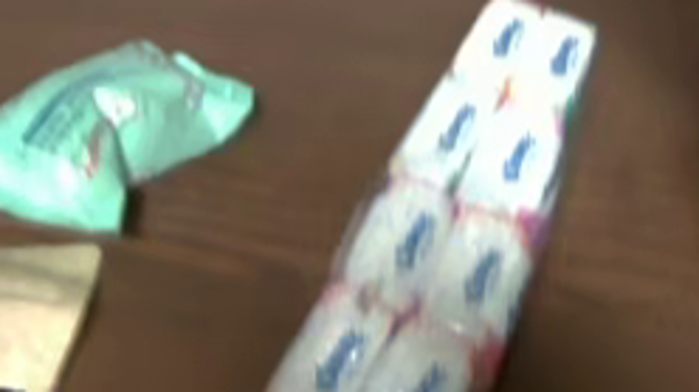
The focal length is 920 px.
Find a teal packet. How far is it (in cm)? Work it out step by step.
Location: (128, 111)
Edge pixels: (45, 80), (122, 204)
Size in pixels = √((122 − 45)² + (204 − 80)²) = 146 px
True size ≈ 6.5 cm
Distance from the camera = focal length × true size ÷ size in pixels = 920 × 6.5 ÷ 146 = 41.0 cm
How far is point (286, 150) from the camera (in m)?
0.438
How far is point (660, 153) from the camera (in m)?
0.450
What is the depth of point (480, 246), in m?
0.329
